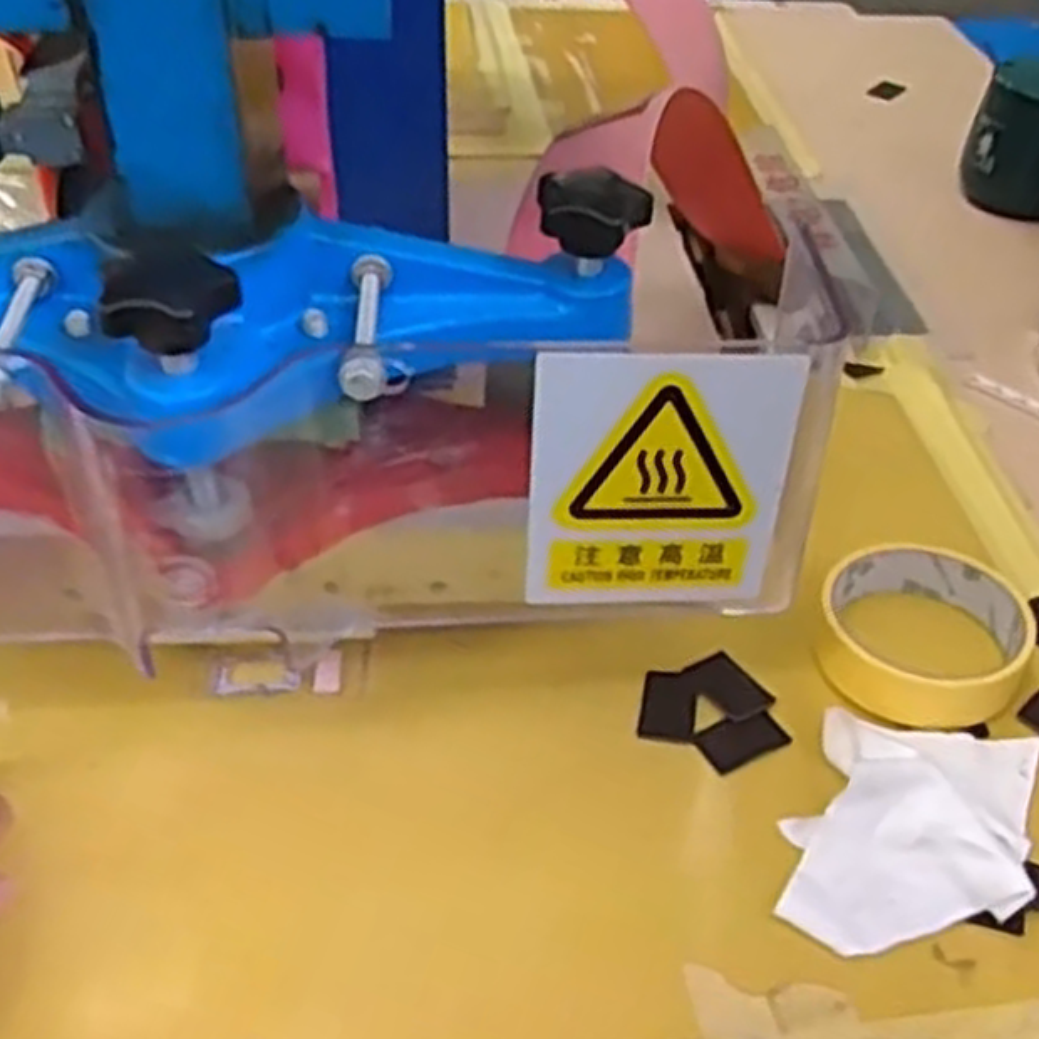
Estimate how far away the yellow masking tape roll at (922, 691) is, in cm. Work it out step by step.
Endpoints: (816, 647), (1037, 647)
Actual size ≈ 9.2 cm
Size in pixels = 1037 - 816 = 221 px
Focal length ≈ 1220 px
Depth = focal length * actual size / size in pixels = 1220 * 9.2 / 221 = 50.8 cm
